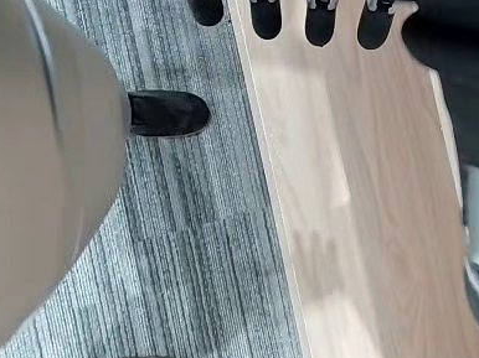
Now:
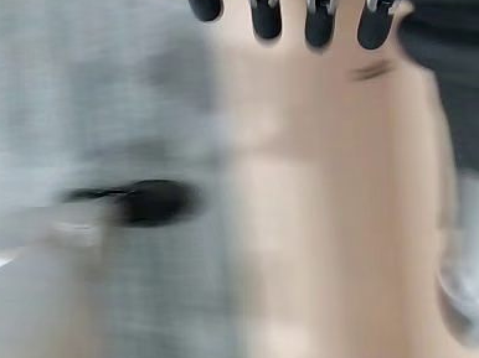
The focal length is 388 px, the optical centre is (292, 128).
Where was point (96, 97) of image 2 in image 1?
[99, 3]
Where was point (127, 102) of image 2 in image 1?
[131, 8]
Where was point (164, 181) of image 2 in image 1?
[175, 89]
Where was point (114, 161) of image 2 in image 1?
[124, 69]
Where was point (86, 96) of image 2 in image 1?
[89, 2]
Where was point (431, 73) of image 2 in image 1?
on the gripper
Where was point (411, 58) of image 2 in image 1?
on the gripper
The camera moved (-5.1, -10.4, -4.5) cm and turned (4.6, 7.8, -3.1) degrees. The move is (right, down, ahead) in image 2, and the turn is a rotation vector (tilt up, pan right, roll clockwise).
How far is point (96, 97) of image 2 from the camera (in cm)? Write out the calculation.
In image 1: (99, 3)
Lens distortion: small
With the camera's turn undone = (99, 3) rotated by (-4.6, -7.8, 3.1) degrees = (41, 16)
Disparity in y = 16 - 97 = -81 px
Pixels from centre = 16 - 128 = -112 px
Depth = (focal length * move down - pixels from centre * move ahead) / disparity = (388 * (-10.4) - (-112) * (-4.5)) / (-81) = (-4035.2 - 504) / (-81) = -4539.2 / (-81) = 56.0 cm
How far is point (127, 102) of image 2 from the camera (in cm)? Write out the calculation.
In image 1: (131, 8)
Lens distortion: small
With the camera's turn undone = (131, 8) rotated by (-4.6, -7.8, 3.1) degrees = (76, 24)
Disparity in y = 24 - 102 = -78 px
Pixels from centre = 24 - 128 = -104 px
Depth = (focal length * move down - pixels from centre * move ahead) / disparity = (388 * (-10.4) - (-104) * (-4.5)) / (-78) = (-4035.2 - 468) / (-78) = -4503.2 / (-78) = 57.7 cm
